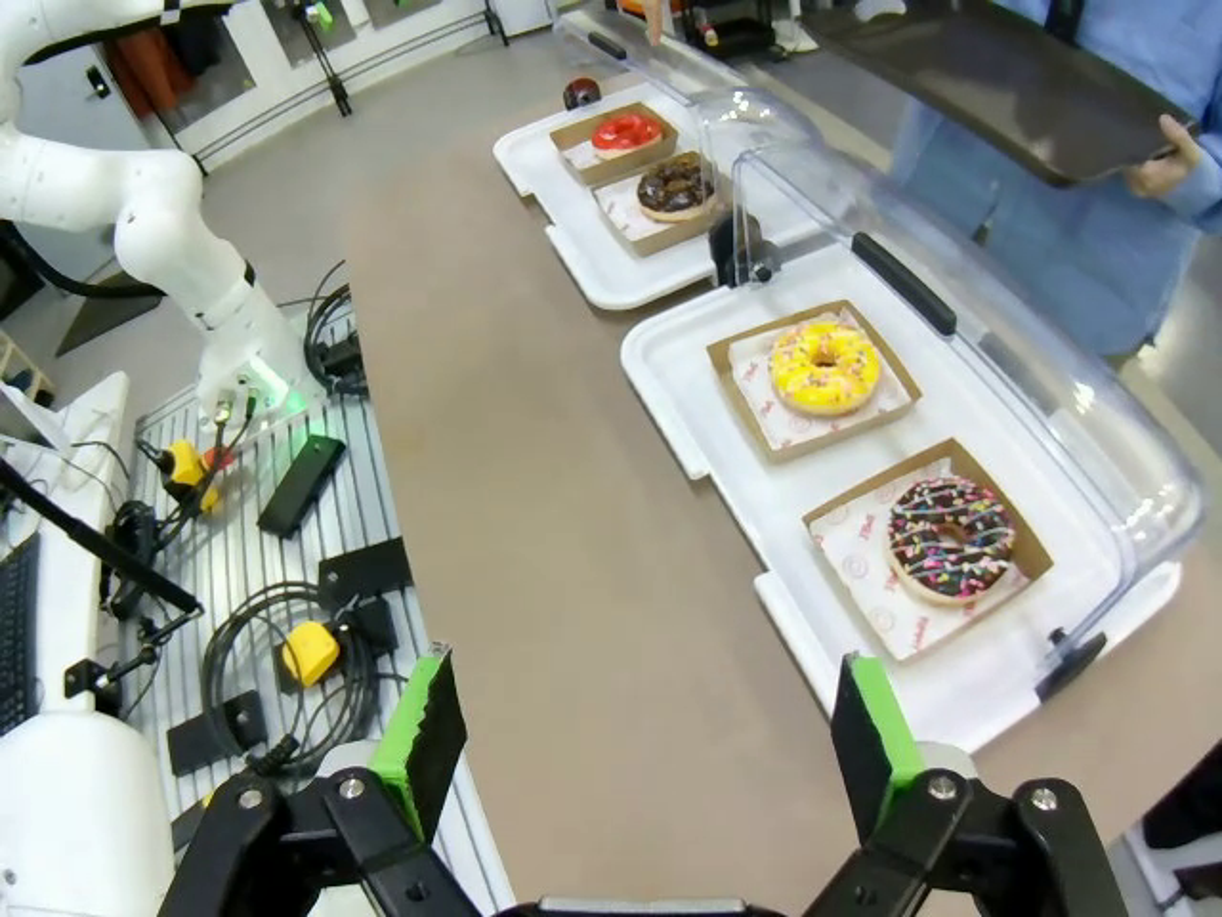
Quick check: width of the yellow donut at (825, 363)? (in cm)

9.2

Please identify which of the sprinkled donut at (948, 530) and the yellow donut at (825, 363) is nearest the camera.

sprinkled donut

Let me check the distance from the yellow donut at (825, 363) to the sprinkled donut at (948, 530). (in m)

0.188

